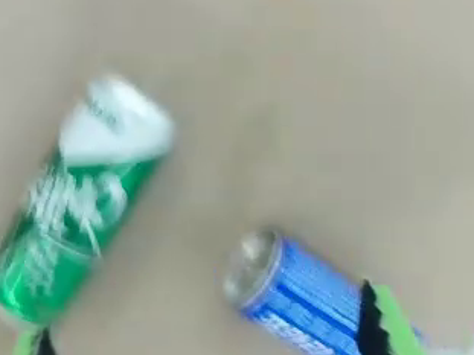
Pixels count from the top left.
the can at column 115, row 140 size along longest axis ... 13.5 cm
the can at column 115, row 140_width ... 5.0 cm
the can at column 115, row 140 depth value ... 26.7 cm
